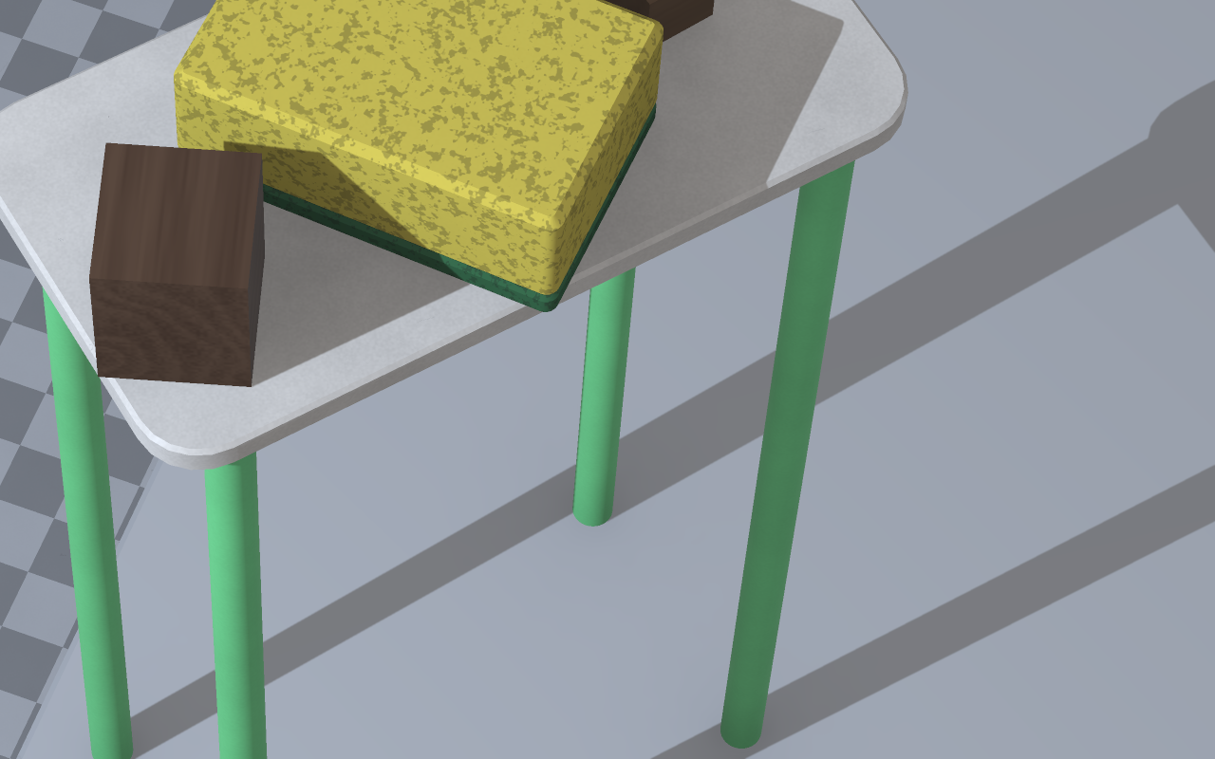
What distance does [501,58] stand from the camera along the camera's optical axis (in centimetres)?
100.6

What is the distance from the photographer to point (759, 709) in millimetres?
1286

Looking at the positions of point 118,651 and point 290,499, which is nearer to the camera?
point 118,651

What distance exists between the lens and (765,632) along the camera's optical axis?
1246 mm

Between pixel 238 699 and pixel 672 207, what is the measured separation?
166mm

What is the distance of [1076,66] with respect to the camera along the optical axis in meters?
1.420

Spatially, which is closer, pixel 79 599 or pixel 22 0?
pixel 79 599

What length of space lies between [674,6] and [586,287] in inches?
2.58

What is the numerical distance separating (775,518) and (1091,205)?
24.1 centimetres

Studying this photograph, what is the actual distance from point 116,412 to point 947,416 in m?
0.896

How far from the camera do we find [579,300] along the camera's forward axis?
1372mm

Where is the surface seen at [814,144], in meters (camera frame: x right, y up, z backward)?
(0.044, 0.050, -1.040)

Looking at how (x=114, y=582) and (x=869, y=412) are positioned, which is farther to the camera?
(x=869, y=412)

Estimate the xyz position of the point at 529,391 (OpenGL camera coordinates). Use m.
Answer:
(-0.022, -0.003, -1.356)

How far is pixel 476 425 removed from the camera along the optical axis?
1350 mm

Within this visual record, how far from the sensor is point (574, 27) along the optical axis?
101.0 centimetres

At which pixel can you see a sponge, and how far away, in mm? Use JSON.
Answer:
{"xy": [433, 122], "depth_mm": 997}

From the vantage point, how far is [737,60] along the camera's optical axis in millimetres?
1050
